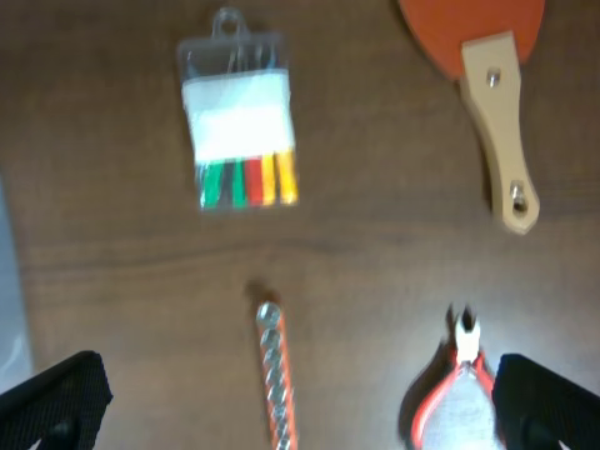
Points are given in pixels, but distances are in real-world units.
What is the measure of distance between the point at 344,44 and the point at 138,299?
0.779 feet

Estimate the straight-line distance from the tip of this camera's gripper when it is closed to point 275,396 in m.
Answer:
0.215

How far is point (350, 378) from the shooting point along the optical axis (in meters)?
0.298

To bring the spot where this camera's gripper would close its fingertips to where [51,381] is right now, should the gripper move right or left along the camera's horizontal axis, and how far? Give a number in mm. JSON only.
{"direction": "left", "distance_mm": 46}

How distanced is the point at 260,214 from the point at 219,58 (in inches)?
4.24

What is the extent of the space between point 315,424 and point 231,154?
206 millimetres

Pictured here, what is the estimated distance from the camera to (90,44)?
0.954 feet

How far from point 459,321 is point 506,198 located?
93 millimetres

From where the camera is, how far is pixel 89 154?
0.295 metres

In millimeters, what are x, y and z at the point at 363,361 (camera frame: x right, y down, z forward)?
(46, 100, 297)

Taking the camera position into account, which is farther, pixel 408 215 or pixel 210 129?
pixel 408 215

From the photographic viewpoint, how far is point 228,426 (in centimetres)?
30.3

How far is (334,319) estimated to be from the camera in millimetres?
296

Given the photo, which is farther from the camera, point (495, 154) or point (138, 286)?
point (138, 286)

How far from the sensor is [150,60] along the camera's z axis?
0.951 ft

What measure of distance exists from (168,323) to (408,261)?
0.181 m

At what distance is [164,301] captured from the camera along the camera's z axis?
29.9 centimetres

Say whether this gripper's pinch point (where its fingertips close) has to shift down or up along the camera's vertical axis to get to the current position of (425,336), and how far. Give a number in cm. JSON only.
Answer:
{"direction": "down", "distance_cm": 4.7}

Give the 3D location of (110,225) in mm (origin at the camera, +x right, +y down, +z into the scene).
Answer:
(-139, 1, 297)

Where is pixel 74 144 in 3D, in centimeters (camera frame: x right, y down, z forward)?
(-16.6, -5.9, 29.5)

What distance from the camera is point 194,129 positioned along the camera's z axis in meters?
0.254

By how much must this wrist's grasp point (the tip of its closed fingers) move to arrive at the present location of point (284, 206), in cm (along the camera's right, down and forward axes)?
(-1.0, -4.8, 19.8)

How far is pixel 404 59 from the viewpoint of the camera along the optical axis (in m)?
0.284

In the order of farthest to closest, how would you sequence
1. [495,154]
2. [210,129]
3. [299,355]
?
[299,355] > [495,154] > [210,129]

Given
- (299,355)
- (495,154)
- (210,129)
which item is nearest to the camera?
(210,129)

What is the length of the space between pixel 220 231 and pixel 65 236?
0.117m
